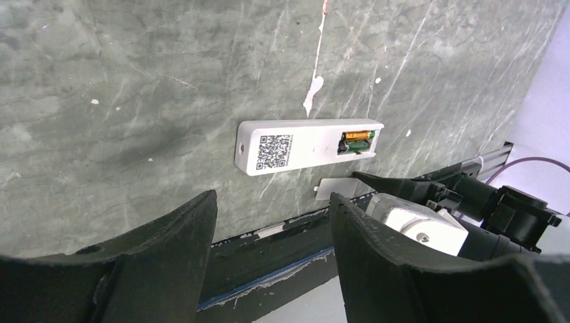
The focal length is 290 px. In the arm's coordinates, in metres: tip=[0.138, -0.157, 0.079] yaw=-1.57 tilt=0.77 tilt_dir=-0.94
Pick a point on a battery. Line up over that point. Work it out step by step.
Battery: pixel (359, 134)
Going straight down, the gripper lands at: (210, 150)
Offset right in the picture ≈ 0.133 m
Offset up in the picture ≈ -0.011 m (as if seen from straight overhead; perspective puts the point's pixel above the landing spot)
Picture right, in the arm's axes = (cos(yaw), sin(yaw)) = (cos(-1.57), sin(-1.57)) = (0.001, -1.000)
Picture up, in the arm's axes = (-sin(yaw), cos(yaw)) = (1.000, 0.001)
Move = offset right × picture right + offset up × picture up = 0.133 × (0.001, -1.000) + (-0.011) × (1.000, 0.001) = (-0.011, -0.133) m
Goal = tip + move = (0.138, -0.157) + (-0.011, -0.133) = (0.127, -0.290) m
Distance to move = √((-0.011)² + (-0.133)²) = 0.133 m
Lined up already (within 0.02 m)? 0.133 ≥ 0.02, so no
